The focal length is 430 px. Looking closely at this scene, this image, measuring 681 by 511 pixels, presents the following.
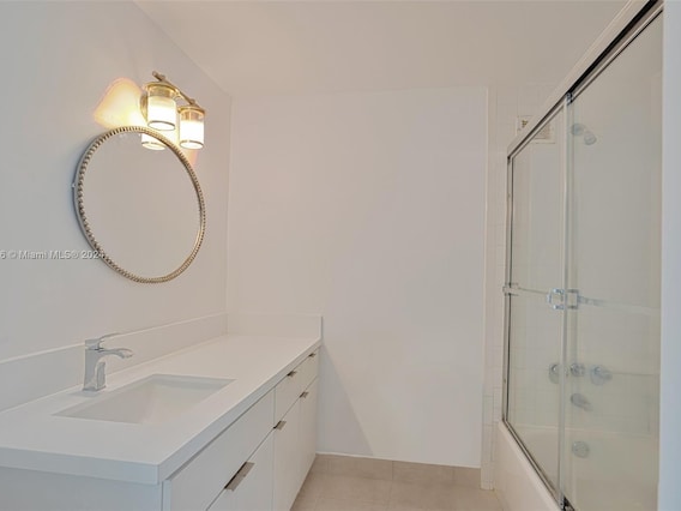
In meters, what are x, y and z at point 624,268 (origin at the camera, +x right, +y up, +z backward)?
(0.99, -0.04, -1.53)

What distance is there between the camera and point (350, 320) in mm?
2564

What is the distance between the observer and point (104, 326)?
1597mm

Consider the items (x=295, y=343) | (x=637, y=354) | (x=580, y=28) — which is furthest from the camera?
(x=295, y=343)

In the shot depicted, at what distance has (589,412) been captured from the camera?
67.5 inches

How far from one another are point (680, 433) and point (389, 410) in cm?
222

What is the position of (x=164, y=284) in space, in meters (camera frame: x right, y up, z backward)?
(-0.81, -0.14, -1.99)

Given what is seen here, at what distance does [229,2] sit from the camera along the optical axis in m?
1.73

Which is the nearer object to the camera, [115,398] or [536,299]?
[115,398]

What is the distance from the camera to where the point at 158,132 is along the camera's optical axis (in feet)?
6.26

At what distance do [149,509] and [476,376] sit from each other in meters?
1.93

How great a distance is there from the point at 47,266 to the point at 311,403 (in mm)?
1505

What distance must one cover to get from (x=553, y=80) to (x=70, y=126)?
2373mm

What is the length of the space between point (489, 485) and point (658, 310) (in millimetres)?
1602

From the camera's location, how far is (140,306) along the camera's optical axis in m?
1.81

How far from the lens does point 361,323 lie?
2.55 metres

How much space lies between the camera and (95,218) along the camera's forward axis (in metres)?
1.53

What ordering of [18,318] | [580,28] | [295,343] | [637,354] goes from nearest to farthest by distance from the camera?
[18,318], [637,354], [580,28], [295,343]

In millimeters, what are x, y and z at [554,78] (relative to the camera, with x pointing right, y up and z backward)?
(1177, 973, -2396)

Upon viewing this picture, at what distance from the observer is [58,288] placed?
1.39 meters

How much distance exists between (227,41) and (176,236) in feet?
3.13
